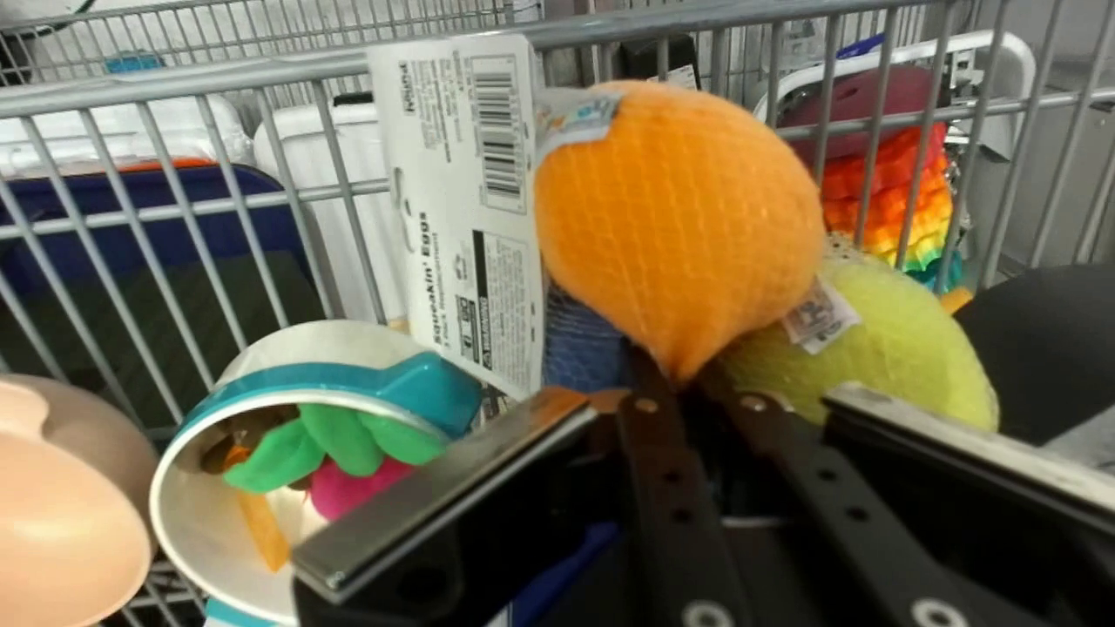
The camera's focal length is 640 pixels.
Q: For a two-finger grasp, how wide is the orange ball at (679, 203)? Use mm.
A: Roughly 60 mm
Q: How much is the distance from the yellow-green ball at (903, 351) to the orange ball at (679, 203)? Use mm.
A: Roughly 65 mm
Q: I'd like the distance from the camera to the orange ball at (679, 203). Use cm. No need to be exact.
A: Roughly 14 cm
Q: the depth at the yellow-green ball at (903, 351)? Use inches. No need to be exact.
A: Roughly 6 in
